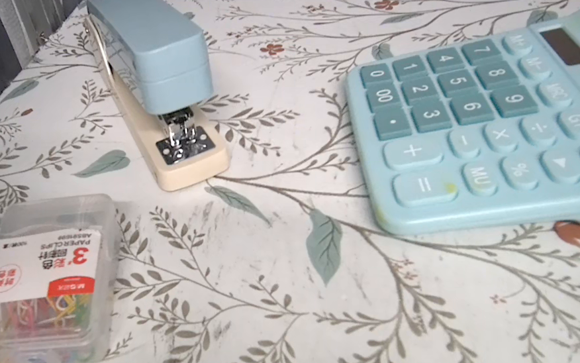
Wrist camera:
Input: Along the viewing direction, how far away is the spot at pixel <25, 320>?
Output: Seen from the camera, the spot at pixel <25, 320> lies at a depth of 14.4 cm.
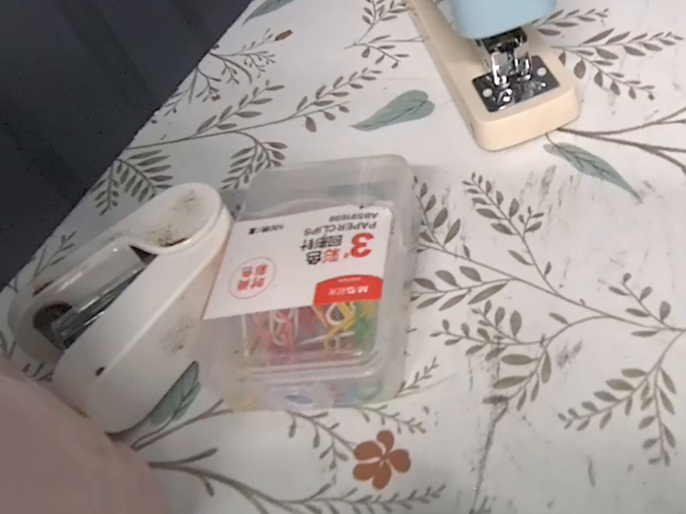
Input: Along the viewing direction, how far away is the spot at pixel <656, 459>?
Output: Seen from the camera, the spot at pixel <656, 459> lies at a depth of 14.2 cm.
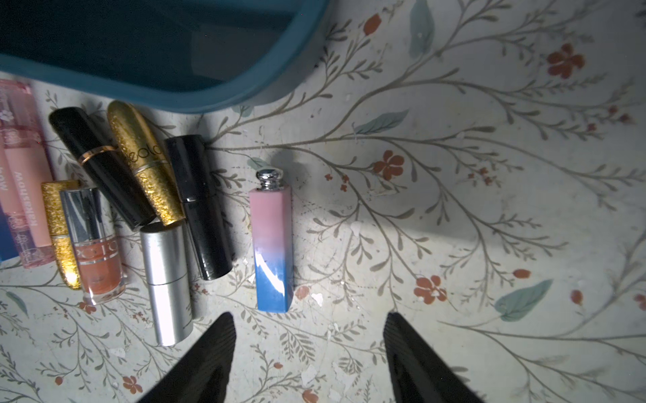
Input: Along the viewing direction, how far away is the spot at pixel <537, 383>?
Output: Seen from the camera, the spot at pixel <537, 383> lies at a depth of 13.9 cm.
